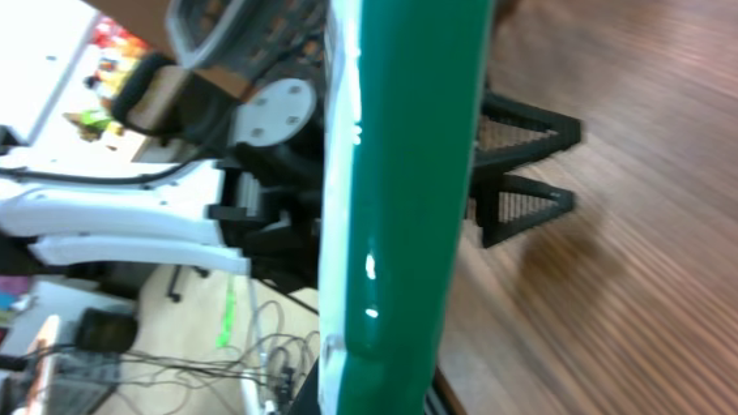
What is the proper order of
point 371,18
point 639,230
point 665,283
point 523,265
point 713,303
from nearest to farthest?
point 371,18
point 713,303
point 665,283
point 639,230
point 523,265

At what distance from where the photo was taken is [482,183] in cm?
35.4

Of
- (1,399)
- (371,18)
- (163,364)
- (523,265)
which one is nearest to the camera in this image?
(371,18)

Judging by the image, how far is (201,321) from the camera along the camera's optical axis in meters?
2.29

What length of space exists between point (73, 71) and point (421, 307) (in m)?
2.60

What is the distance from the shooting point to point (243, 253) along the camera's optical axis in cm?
38.7

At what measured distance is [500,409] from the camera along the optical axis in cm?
37.7

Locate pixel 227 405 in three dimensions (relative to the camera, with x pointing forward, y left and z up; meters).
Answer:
(1.873, 0.635, -0.891)

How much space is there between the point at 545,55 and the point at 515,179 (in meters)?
0.21

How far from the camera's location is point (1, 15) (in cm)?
182.8

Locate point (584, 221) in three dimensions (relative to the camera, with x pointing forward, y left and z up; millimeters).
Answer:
(386, -194, -12)

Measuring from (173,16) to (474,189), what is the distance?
1.642ft

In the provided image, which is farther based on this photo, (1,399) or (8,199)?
(1,399)

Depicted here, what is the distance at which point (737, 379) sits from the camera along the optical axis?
286 mm

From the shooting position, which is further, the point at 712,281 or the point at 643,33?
the point at 643,33

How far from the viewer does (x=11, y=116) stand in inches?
79.84

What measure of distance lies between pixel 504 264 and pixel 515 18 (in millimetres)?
311

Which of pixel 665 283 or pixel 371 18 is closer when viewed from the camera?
pixel 371 18

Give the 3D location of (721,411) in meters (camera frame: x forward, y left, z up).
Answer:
(0.285, -0.234, -0.136)

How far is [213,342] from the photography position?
2131 mm

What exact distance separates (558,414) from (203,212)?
0.33m

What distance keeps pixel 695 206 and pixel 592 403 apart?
0.571 ft

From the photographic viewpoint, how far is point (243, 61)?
430mm
